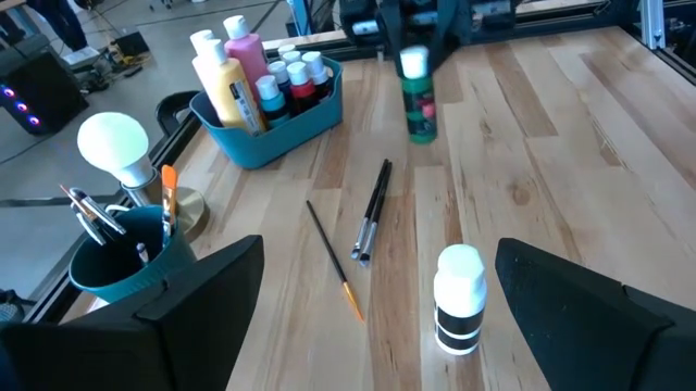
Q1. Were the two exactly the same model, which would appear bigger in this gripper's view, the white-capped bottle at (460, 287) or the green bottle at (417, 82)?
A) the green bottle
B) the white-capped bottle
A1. B

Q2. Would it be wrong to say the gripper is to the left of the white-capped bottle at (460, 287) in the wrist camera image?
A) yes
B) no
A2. B

